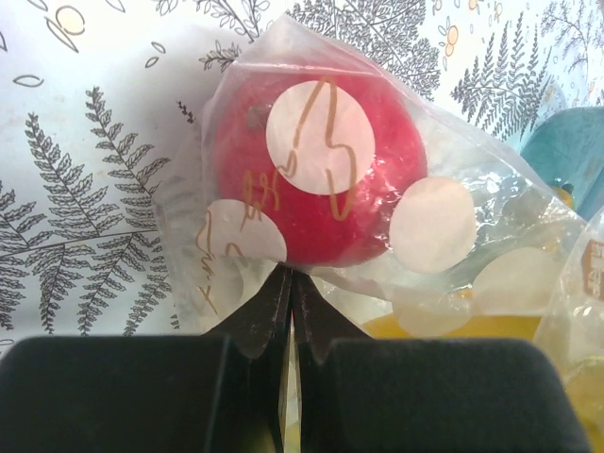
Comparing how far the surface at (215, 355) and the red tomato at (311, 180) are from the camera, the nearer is the surface at (215, 355).
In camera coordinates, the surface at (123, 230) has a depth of 139 millimetres.
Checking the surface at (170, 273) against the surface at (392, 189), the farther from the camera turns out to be the surface at (170, 273).
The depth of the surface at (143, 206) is 140 millimetres.
